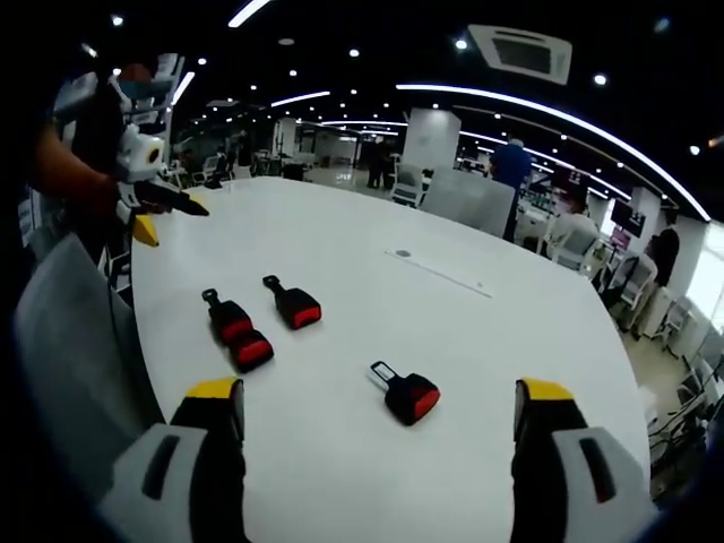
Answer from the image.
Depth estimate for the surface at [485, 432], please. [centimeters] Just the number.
20.9
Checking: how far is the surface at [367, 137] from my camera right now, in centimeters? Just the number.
599.8
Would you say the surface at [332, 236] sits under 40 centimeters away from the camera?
no
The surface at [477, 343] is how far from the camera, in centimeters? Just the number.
35.0
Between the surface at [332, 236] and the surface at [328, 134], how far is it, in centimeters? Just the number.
673.4
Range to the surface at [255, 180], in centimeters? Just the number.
155.5
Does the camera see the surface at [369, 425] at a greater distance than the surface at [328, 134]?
no
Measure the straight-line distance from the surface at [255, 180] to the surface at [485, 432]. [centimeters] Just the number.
191.6
